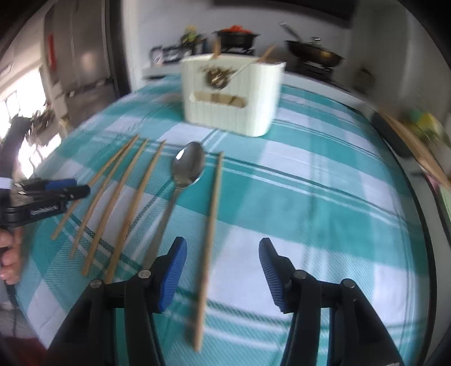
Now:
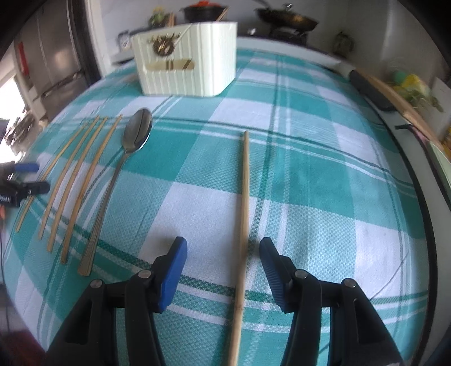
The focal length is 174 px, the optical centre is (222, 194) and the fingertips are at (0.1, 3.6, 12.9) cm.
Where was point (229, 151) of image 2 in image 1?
[278, 198]
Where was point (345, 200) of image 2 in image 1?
[368, 246]
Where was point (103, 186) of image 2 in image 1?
[155, 218]
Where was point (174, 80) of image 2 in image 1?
[221, 115]
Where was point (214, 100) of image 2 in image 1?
[259, 141]
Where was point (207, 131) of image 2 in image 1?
[257, 176]
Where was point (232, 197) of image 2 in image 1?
[285, 243]
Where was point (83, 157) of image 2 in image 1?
[124, 178]
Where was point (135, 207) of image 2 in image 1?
[193, 245]
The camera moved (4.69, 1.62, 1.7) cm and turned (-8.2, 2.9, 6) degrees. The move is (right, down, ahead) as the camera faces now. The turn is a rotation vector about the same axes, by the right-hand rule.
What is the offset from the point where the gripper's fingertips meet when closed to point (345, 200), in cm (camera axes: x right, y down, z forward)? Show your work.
Same point in image 1: (368, 246)
Lens distortion: too large to triangulate
Depth ≈ 14.0 cm
Right of the camera ≈ 12.1 cm
Down from the camera ≈ 0.6 cm
From the fingertips = (right, down, depth) - fingertips = (12.1, 0.6, 14.0) - (0.1, 3.6, 12.9) = (12.0, -3.0, 1.1) cm
Would closing now pinch that exact spot? no
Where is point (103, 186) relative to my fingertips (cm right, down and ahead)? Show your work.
Same point in image 1: (155, 218)
Lens distortion: too large to triangulate
Depth ≈ 15.1 cm
Right of the camera ≈ -12.5 cm
Down from the camera ≈ -0.9 cm
From the fingertips = (right, down, depth) - fingertips = (-12.5, -0.9, 15.1) - (0.1, 3.6, 12.9) = (-12.6, -4.5, 2.2) cm
Would closing now pinch that exact spot? no
